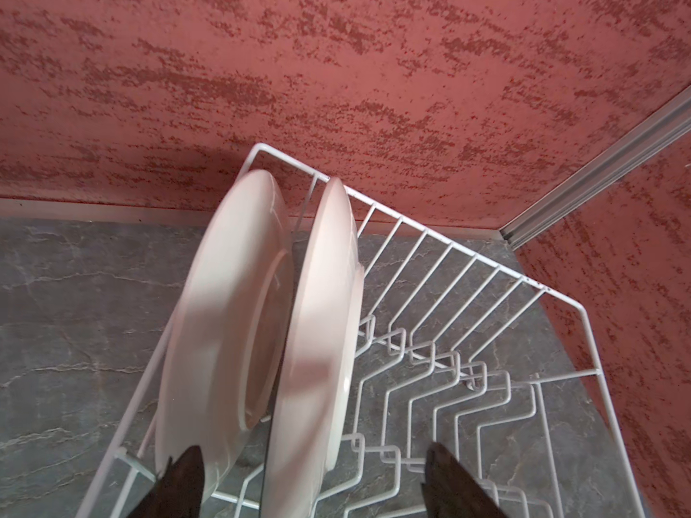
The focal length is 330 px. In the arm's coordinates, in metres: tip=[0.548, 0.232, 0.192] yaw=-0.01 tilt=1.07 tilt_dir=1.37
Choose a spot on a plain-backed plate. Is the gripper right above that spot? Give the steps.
Plain-backed plate: at (230, 317)
Where the gripper would land: (286, 471)
Gap right in the image ≈ -0.025 m
Gap up in the image ≈ 0.050 m
Image right, in the arm's axes = (cos(yaw), sin(yaw)) = (cos(-0.01), sin(-0.01)) = (1.000, -0.010)
Image up, in the arm's axes = (-sin(yaw), cos(yaw)) = (0.010, 1.000)
Move = gap right × image right + gap up × image up = -0.025 × (1.000, -0.010) + 0.050 × (0.010, 1.000) = (-0.025, 0.050) m
Target = tip + move = (0.548, 0.232) + (-0.025, 0.050) = (0.523, 0.282) m
Distance to move = √((-0.025)² + 0.050²) = 0.056 m
Lined up (within 0.02 m)? 0.056 ≥ 0.02, so no
